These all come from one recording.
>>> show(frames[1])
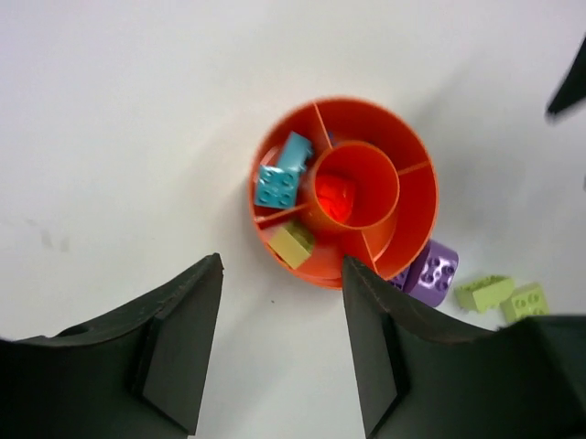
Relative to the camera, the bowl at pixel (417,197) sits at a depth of 30.5 centimetres.
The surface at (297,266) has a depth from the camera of 27.9 centimetres.
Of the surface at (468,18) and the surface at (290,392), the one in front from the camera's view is the surface at (290,392).
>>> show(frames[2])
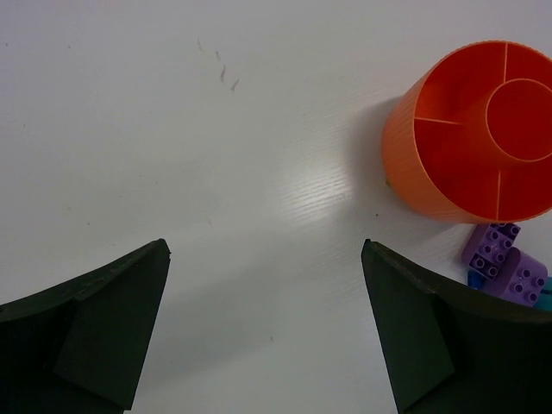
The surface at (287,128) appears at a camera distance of 35.0 centimetres.
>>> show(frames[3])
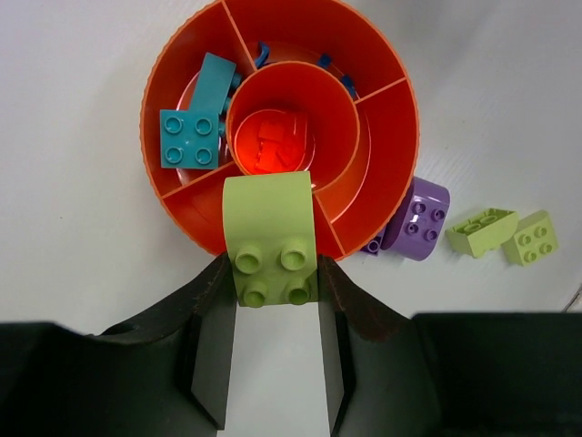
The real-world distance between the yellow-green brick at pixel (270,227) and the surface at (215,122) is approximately 9.4 centimetres.
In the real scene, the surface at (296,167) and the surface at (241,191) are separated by 11.6 centimetres, point to point.
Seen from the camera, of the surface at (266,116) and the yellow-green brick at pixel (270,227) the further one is the surface at (266,116).
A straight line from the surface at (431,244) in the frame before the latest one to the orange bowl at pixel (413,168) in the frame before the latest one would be 11.3 centimetres long.
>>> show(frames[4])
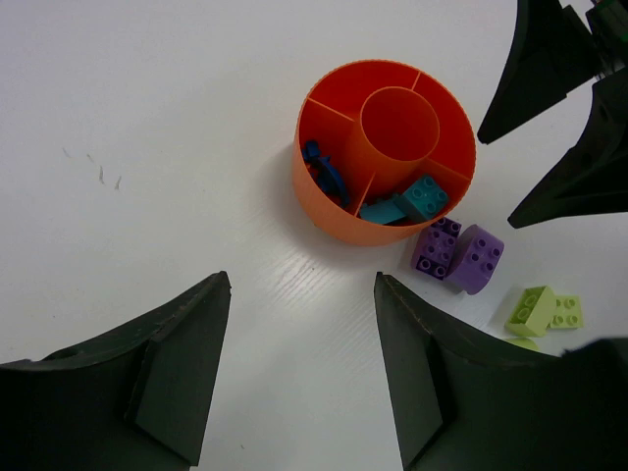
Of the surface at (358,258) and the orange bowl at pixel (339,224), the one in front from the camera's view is the orange bowl at pixel (339,224).
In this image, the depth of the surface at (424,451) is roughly 8.6 centimetres.
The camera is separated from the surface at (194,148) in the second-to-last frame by 19.6 centimetres.
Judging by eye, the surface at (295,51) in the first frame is 37.7 centimetres from the camera.
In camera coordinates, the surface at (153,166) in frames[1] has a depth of 34.6 centimetres.
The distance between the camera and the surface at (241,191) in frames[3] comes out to 12.9 centimetres.
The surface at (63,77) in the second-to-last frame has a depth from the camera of 25.1 centimetres.
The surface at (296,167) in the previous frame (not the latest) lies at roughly 24.0 centimetres from the camera.
